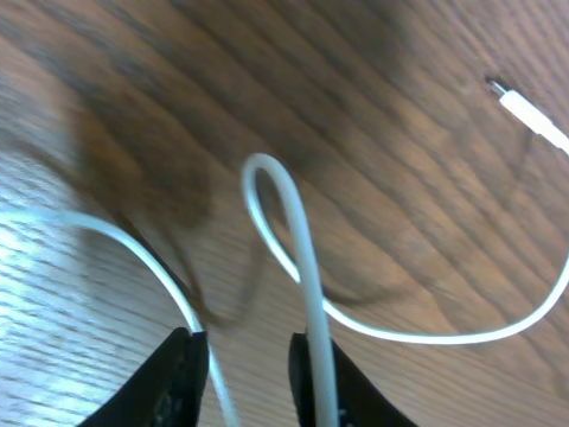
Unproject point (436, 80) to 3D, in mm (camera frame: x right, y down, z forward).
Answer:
(54, -48, 143)

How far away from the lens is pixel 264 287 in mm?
137

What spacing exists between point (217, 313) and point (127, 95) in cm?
7.6

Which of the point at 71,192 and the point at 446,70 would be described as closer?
the point at 71,192

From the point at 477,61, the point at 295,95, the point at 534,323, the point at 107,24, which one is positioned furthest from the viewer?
the point at 534,323

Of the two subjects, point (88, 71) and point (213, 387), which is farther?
point (213, 387)

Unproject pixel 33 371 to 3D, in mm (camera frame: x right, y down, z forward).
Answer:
(-78, 50, 113)

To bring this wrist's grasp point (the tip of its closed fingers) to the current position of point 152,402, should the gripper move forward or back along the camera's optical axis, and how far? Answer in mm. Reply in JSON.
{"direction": "back", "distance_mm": 36}

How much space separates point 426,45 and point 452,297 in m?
0.105

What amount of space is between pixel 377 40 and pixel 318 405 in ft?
0.367

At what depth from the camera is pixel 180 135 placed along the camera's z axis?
113 millimetres

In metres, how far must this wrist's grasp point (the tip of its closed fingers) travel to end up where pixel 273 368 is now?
0.059

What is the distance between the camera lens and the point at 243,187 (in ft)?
0.409

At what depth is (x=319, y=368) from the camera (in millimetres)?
75

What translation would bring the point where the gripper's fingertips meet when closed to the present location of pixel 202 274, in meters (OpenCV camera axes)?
(-0.018, -0.013, 0.032)

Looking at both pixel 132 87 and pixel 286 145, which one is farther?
pixel 286 145

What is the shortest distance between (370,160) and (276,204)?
0.038 meters

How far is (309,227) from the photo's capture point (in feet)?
0.453

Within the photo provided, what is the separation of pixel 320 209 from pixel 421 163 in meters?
0.044

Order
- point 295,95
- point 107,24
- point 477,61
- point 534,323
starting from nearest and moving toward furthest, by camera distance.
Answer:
point 107,24 < point 295,95 < point 477,61 < point 534,323

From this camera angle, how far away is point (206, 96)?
113 millimetres

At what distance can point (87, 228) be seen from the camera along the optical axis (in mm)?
109

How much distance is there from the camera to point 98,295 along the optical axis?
0.115 meters

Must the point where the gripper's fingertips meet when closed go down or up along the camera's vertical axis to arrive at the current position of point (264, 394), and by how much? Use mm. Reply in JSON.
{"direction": "down", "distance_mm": 37}

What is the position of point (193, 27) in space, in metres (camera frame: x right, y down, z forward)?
(-0.026, -0.053, 0.107)

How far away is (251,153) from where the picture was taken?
0.123 meters

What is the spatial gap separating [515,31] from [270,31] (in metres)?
0.098
